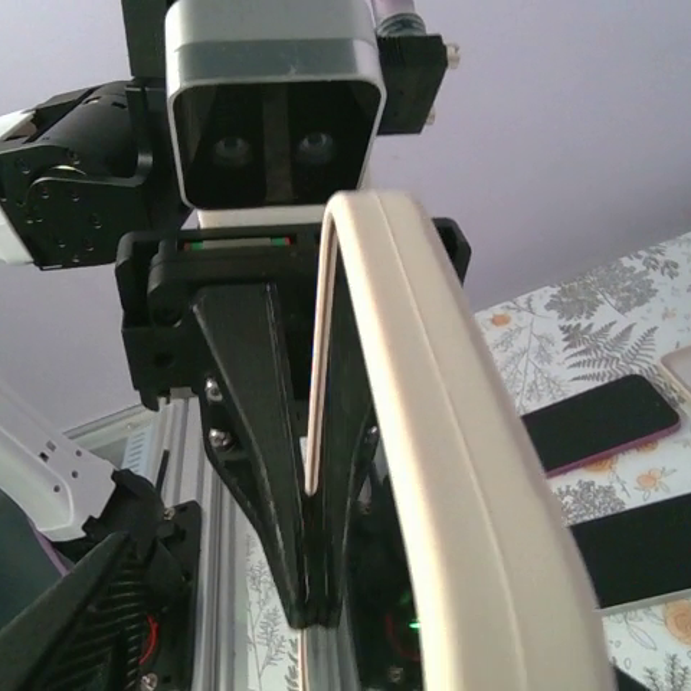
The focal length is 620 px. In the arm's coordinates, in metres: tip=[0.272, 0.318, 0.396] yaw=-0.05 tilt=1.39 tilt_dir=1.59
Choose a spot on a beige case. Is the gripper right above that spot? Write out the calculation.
Beige case: at (495, 565)
Where the gripper would land: below the picture
Offset right in the picture: about 0.031 m
Offset up in the picture: about -0.027 m (measured parallel to the ground, though from here the point appears above the landing spot)
Picture right, in the arm's axes = (cos(yaw), sin(yaw)) = (cos(-0.05), sin(-0.05)) = (0.999, -0.050)
Picture up, in the arm's axes = (-sin(yaw), cos(yaw)) = (0.050, 0.999)
Move = offset right * picture right + offset up * picture up = 0.031 * (0.999, -0.050) + (-0.027) * (0.050, 0.999) = (0.030, -0.029) m
New position = tip + move = (0.272, 0.318) + (0.030, -0.029) = (0.302, 0.289) m
Distance to move = sqrt(0.030^2 + (-0.029)^2) = 0.042 m
Lined up (within 0.02 m)? 0.042 >= 0.02, so no
